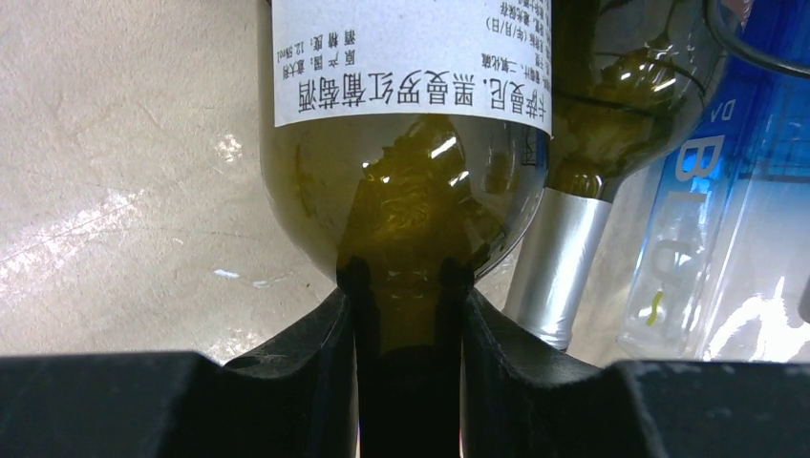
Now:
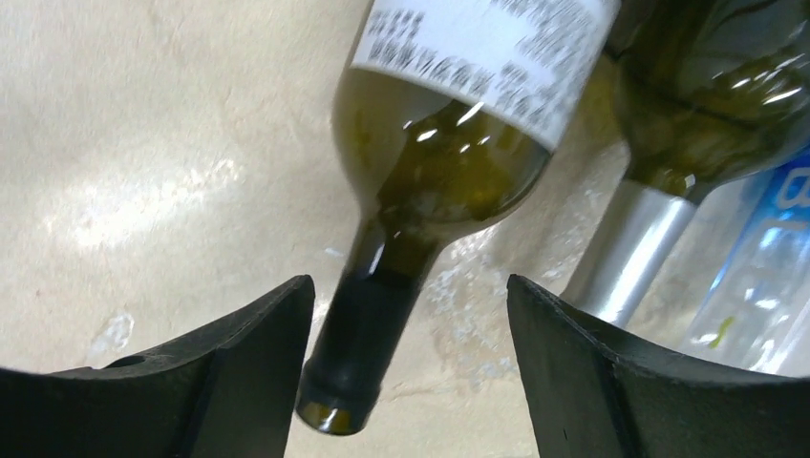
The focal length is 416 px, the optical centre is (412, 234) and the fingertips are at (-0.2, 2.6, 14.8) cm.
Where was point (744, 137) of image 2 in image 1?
[633, 129]
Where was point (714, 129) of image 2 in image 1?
[606, 123]
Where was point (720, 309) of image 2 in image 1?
[649, 285]
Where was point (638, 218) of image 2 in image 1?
[562, 225]
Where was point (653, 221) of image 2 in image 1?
[575, 226]
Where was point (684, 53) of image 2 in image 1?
[573, 53]
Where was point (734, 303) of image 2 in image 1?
[659, 278]
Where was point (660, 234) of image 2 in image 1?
[583, 236]
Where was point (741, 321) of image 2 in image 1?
[670, 293]
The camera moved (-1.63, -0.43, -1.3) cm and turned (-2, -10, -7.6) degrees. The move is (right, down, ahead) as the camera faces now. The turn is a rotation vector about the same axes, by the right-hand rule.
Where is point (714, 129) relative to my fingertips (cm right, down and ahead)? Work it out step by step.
Match in image 1: (606, 123)
Lens distortion: small
Corrected for the turn = (606, 123) rotated by (2, 10, 7.6) degrees = (722, 129)
Parallax in x = 722 - 714 = 8 px, too small to triangulate
Estimated depth: about 13.8 cm
Right of the camera: about 10.2 cm
Down from the camera: about -3.6 cm
From the fingertips = (right, down, depth) - fingertips = (10.2, -3.6, 13.8) - (-0.2, 2.6, 14.8) = (10.4, -6.2, -1.0) cm
Would closing now pinch that exact spot? no
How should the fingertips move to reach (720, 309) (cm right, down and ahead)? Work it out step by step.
Match in image 1: (649, 285)
Lens distortion: too large to triangulate
Estimated depth: about 19.9 cm
Right of the camera: about 14.9 cm
Down from the camera: about 3.6 cm
From the fingertips = (right, down, depth) - fingertips = (14.9, 3.6, 19.9) - (-0.2, 2.6, 14.8) = (15.1, 1.0, 5.1) cm
Would closing now pinch that exact spot? no
